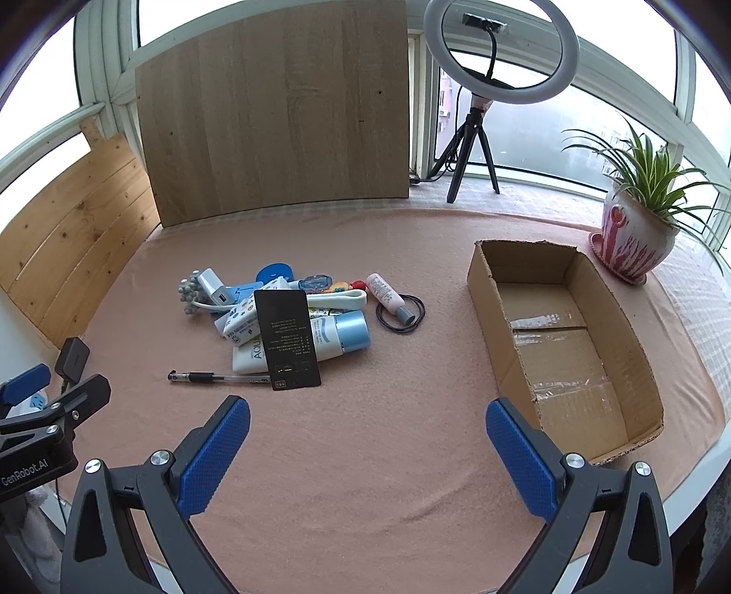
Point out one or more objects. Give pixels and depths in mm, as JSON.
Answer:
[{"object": "black pen", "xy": [215, 378], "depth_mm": 259}, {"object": "tripod", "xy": [474, 122], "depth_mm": 398}, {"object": "pink bottle", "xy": [386, 296], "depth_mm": 306}, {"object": "white charger", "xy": [213, 283], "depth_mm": 294}, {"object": "black card", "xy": [287, 338], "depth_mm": 255}, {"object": "blue cap", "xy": [350, 331], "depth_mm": 266}]

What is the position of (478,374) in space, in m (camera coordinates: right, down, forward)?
(0.110, 0.057, 0.261)

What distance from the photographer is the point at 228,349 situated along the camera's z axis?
0.290 meters

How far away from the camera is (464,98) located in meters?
0.441

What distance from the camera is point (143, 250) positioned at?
447 mm

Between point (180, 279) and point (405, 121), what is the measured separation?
0.456m

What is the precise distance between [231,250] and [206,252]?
0.054 meters

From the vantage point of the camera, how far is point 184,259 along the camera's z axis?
1.334 ft

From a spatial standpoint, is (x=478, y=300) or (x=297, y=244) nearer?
(x=478, y=300)

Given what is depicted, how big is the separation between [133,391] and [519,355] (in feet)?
1.365

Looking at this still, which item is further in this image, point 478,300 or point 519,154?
point 519,154

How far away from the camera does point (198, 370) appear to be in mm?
272

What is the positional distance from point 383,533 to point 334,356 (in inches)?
6.59

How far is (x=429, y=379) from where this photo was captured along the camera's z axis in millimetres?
261

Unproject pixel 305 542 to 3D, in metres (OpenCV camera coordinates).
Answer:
(-0.049, 0.179, 0.168)

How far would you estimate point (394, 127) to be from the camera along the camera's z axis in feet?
1.330

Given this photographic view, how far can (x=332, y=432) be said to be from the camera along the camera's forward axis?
0.759 feet

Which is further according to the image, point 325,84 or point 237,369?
point 325,84
